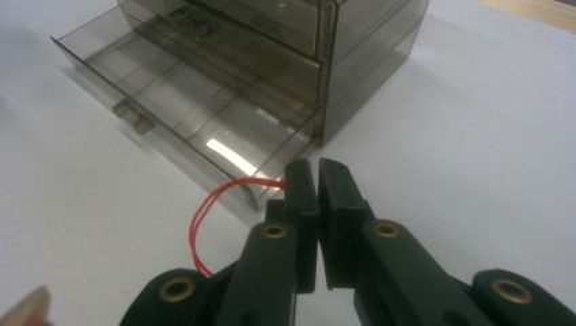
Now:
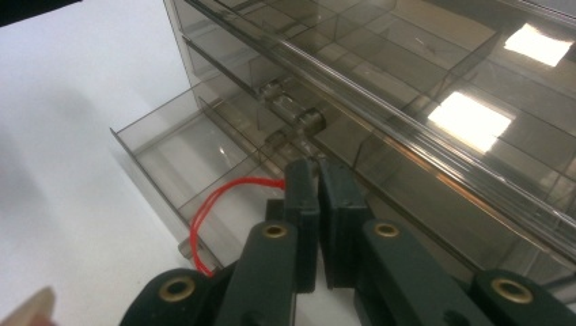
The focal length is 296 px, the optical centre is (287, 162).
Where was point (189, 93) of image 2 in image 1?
[118, 9]
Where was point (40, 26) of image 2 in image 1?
out of view
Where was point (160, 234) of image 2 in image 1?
[104, 116]
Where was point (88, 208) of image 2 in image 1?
[41, 106]
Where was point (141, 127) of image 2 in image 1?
[81, 38]
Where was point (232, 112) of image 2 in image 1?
[159, 22]
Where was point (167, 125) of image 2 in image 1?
[106, 41]
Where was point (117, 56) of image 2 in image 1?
out of view
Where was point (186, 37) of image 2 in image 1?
out of view
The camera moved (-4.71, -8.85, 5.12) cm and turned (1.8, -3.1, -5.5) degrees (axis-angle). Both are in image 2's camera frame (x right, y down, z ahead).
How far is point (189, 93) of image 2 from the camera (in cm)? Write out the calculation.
Same point in image 1: (118, 9)
Lens distortion: small
Corrected for the turn = (118, 9) rotated by (-1.8, 3.1, 5.5) degrees = (155, 11)
Disparity in y = 11 − 93 = -82 px
Pixels from centre = 11 − 162 = -151 px
Depth = (focal length × move down − pixels from centre × move ahead) ÷ disparity = (296 × (-8.85) − (-151) × 5.12) ÷ (-82) = (-2619.6 − (-773.12)) ÷ (-82) = -1846.48 ÷ (-82) = 22.5 cm
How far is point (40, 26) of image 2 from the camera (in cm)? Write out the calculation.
Same point in image 1: out of view, so can't triangulate
Depth by eye ≈ 33.2 cm
